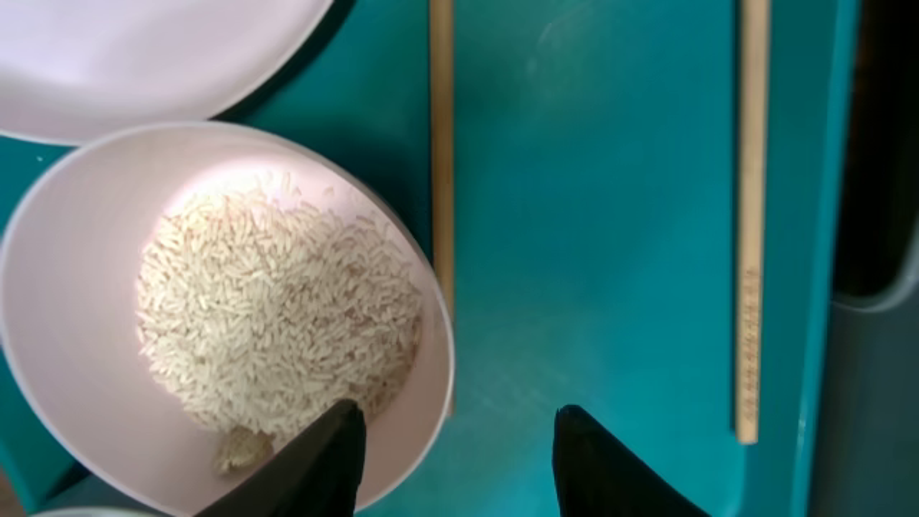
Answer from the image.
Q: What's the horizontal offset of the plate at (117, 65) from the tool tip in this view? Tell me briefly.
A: Taken left-right from the claw, the plate at (117, 65) is located 10.6cm to the left.
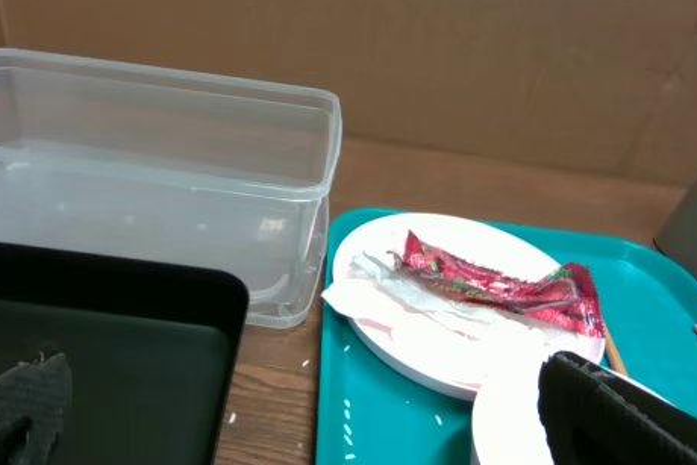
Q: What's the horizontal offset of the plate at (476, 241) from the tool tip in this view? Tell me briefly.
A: Taken left-right from the claw, the plate at (476, 241) is located 14.2cm to the right.
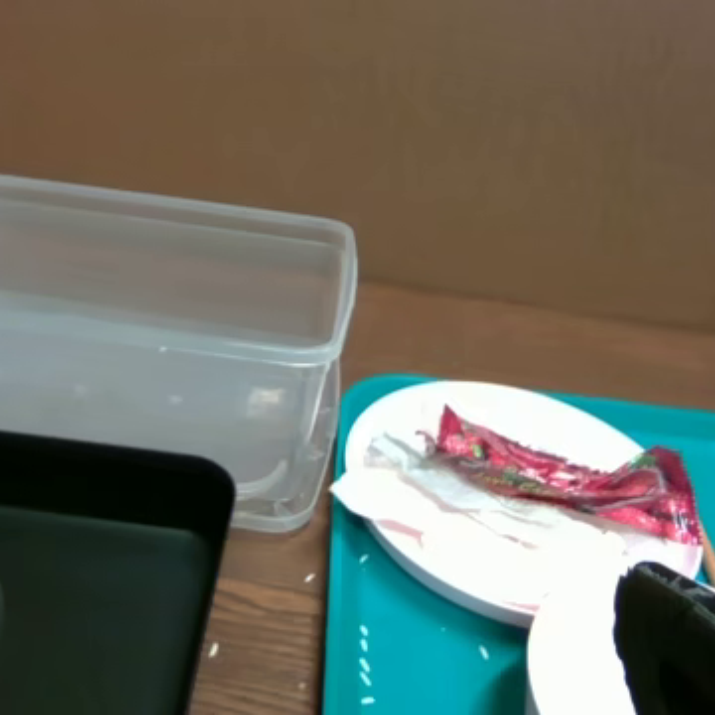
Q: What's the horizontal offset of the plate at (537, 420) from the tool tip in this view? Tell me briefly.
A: Taken left-right from the claw, the plate at (537, 420) is located 14.4cm to the right.
